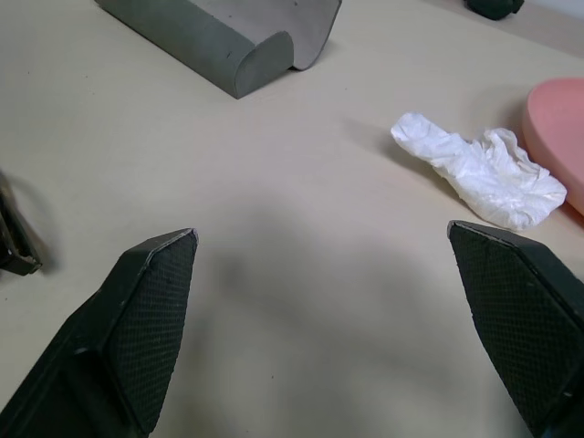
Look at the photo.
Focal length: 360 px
closer one (the spot at pixel (519, 268), the spot at pixel (352, 142)) = spot at pixel (519, 268)
the spot at pixel (318, 356) camera depth (cm) = 13.3
camera-to-spot at pixel (148, 349) distance (cm) = 6.8
the spot at pixel (484, 339) to the spot at pixel (78, 245) straight line (cm) = 15.0
the spot at pixel (318, 356) → the spot at pixel (352, 142) length (cm) = 14.2
